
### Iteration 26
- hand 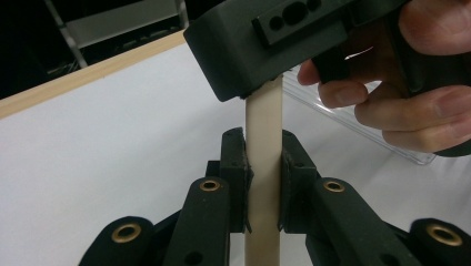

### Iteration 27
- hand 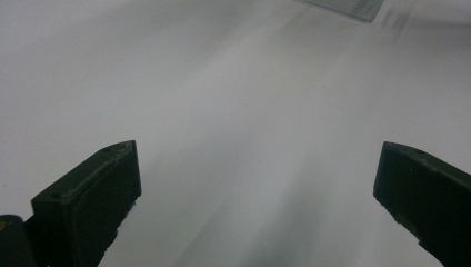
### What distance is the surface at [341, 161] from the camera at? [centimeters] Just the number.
16.9

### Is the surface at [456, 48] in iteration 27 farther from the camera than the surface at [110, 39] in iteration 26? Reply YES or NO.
NO

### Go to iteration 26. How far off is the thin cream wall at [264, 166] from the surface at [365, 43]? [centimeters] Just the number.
11.9

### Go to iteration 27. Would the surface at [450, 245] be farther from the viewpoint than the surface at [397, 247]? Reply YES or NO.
NO

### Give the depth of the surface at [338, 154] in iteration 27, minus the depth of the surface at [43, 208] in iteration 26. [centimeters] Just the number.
-3.7

